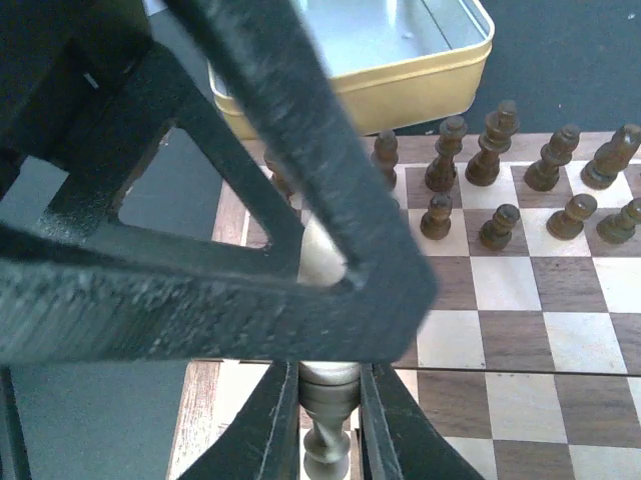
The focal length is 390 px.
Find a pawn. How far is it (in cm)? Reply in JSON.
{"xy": [564, 225], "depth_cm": 19.9}
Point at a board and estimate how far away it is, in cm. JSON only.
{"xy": [519, 365], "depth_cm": 17.9}
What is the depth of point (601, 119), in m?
0.268
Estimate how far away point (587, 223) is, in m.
0.209
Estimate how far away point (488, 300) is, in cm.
19.5
